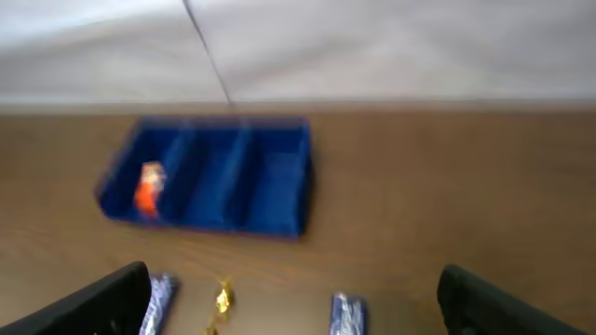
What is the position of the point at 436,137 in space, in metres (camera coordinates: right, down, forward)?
(0.242, -0.057, 0.525)

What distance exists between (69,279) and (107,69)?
0.404 meters

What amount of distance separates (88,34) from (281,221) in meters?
0.492

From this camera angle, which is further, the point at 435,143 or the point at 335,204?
the point at 435,143

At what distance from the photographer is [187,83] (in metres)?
0.602

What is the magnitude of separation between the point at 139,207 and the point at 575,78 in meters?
0.720

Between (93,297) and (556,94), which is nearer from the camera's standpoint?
(93,297)

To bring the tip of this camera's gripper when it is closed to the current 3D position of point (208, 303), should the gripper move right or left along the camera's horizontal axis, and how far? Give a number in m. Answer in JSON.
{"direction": "left", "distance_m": 0.117}

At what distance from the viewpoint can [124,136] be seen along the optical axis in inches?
25.69

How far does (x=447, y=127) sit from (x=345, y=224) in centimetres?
26.5

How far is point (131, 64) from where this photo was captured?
1.934 feet

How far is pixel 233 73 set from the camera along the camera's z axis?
563mm

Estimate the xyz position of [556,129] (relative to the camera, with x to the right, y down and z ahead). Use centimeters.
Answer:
(42.9, -6.7, 49.8)

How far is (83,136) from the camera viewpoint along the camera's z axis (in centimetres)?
67.6

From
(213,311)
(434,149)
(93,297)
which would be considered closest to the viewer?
(93,297)

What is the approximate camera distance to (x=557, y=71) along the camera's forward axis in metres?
0.460

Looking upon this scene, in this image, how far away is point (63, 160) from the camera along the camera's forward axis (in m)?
0.633

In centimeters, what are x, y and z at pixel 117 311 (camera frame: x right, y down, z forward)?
(-4.7, 3.7, 8.0)

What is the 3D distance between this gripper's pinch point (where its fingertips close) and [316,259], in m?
0.334

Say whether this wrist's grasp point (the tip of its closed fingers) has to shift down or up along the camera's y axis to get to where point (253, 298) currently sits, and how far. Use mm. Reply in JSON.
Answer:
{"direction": "down", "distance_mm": 137}

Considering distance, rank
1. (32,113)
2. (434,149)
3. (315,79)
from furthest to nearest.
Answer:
(32,113)
(315,79)
(434,149)

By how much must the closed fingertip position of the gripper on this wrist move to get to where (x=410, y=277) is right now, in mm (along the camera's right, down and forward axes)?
(145, 106, 286)

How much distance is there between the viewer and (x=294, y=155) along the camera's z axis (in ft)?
1.703

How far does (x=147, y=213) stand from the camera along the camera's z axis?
0.480 metres

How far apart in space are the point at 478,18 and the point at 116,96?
69.8 centimetres

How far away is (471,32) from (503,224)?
0.275 m

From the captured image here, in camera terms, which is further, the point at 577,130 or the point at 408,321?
the point at 577,130
